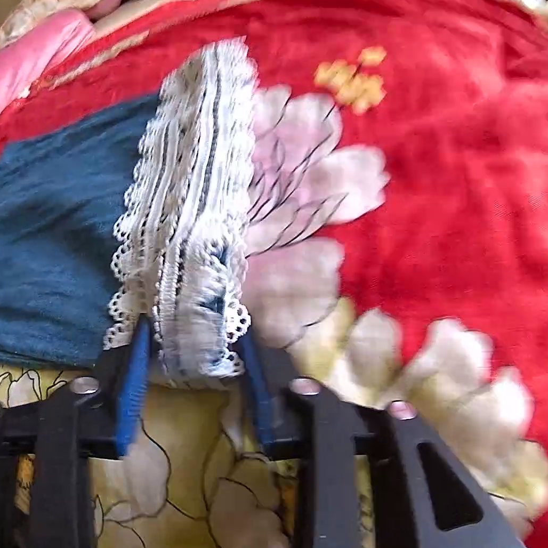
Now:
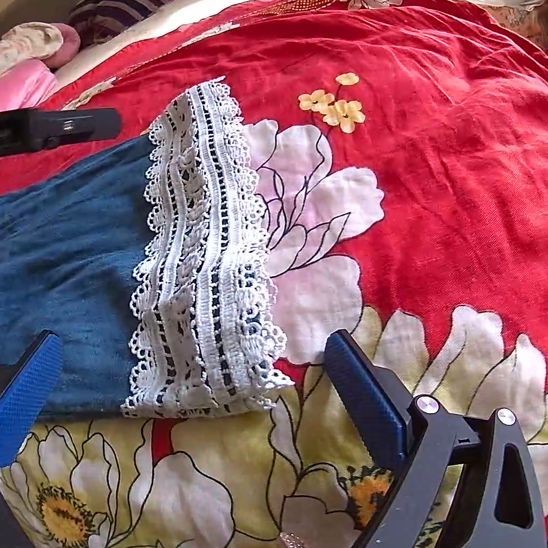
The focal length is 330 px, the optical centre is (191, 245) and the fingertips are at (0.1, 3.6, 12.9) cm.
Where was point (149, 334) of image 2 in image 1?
[131, 298]
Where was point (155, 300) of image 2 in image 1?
[137, 266]
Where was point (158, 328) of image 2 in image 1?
[140, 294]
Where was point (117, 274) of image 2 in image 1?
[104, 228]
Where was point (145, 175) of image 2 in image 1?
[146, 126]
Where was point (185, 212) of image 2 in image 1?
[172, 167]
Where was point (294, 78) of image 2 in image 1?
[319, 48]
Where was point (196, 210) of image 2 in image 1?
[182, 166]
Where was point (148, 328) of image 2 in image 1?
[130, 292]
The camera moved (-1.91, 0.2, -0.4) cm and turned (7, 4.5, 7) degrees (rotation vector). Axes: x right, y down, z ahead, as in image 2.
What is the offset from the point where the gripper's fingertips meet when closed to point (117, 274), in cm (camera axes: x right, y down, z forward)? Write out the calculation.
Same point in image 1: (104, 228)
Lens distortion: small
Without the rotation = (104, 228) rotated by (-7, -4.5, -7) degrees = (76, 281)
Parallax in x = 76 - 117 = -41 px
Pixels from centre = 76 - 191 = -115 px
Depth = (focal length * move right - pixels from centre * move ahead) / parallax = (330 * (-1.91) - (-115) * (-0.4)) / (-41) = (-630.3 - 46) / (-41) = -676.3 / (-41) = 16.5 cm
Right of the camera = (x - centre x) * depth / focal length = (117 - 191) * 16.5 / 330 = -3.7 cm
Down from the camera = (y - centre y) * depth / focal length = (274 - 245) * 16.5 / 330 = 1.4 cm
From the fingertips = (right, down, depth) - fingertips = (-3.7, 1.4, 16.5) - (0.1, 3.6, 12.9) = (-3.8, -2.2, 3.6) cm
Between the fingers? no
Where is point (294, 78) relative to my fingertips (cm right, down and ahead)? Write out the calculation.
Same point in image 1: (319, 48)
Lens distortion: too large to triangulate
Estimated depth ~ 22.1 cm
Right of the camera ~ 7.9 cm
Down from the camera ~ -12.9 cm
From the fingertips = (right, down, depth) - fingertips = (7.9, -12.9, 22.1) - (0.1, 3.6, 12.9) = (7.8, -16.5, 9.2) cm
Between the fingers? no
